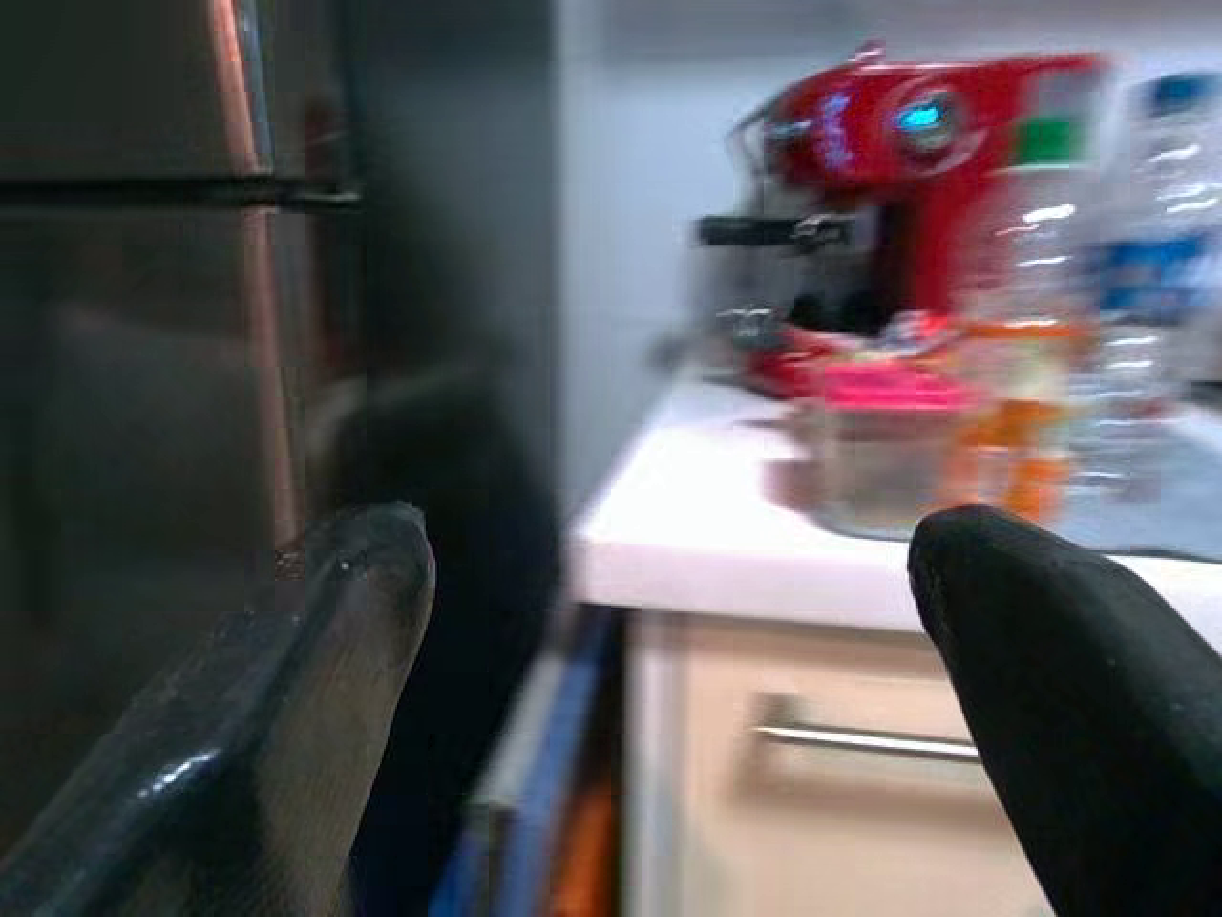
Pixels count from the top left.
Query: If the robot picked up the red espresso machine at 905,142, which way would it have to carry it in the image to reach the pink-lidded container at 892,415, down or up?
Result: Down.
Query: From this view, does the pink-lidded container at 892,415 appear wider than 8 centimetres? Return a boolean.
Result: False
Query: Imagine the robot picked up the red espresso machine at 905,142 and placed it at the pink-lidded container at 892,415. Would it have moved the object closer to the camera or farther from the camera?
Result: Closer.
